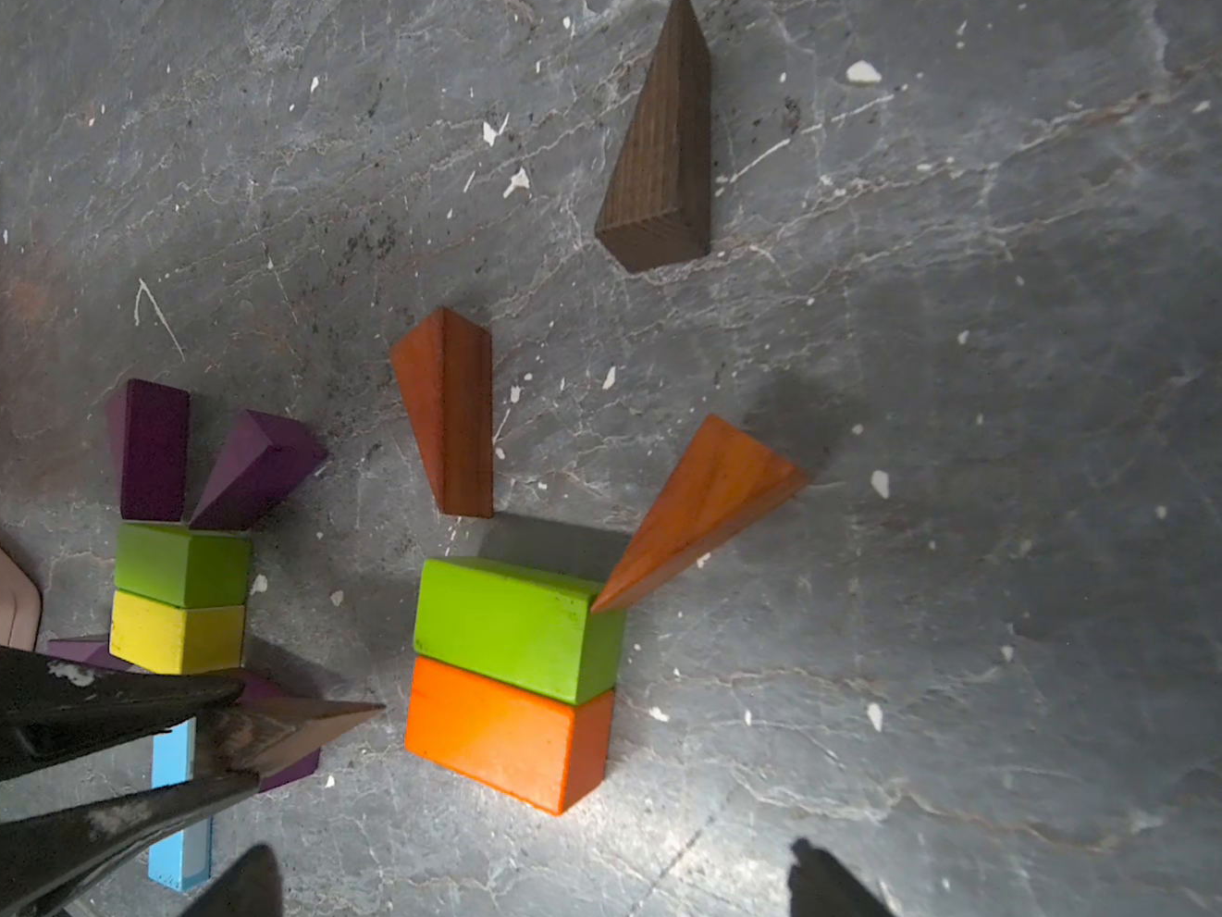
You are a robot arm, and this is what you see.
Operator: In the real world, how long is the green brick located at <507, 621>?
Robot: 2.6 inches
